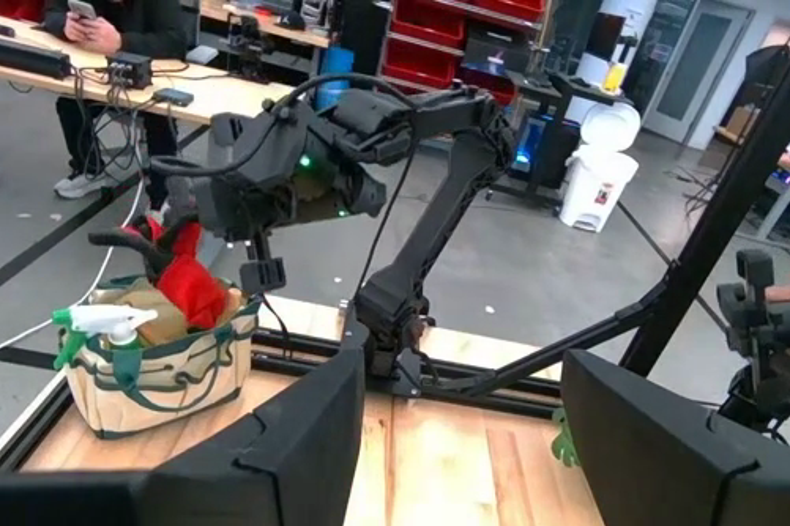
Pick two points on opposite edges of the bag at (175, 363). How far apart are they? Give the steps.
Physical size ≈ 19.1 cm
Opposite edges: (78, 353), (248, 371)
Apparent size = √((248 - 78)² + (371 - 353)²) = 171 px
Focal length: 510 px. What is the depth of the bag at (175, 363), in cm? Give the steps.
Distance from the camera = focal length × physical size / apparent size = 510 × 19.1 / 171 = 57.0 cm
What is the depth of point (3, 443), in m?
0.536
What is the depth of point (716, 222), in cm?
62.1
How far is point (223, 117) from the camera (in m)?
0.497
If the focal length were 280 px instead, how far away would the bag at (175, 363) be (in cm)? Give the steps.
Distance from the camera = focal length × physical size / apparent size = 280 × 19.1 / 171 = 31.3 cm
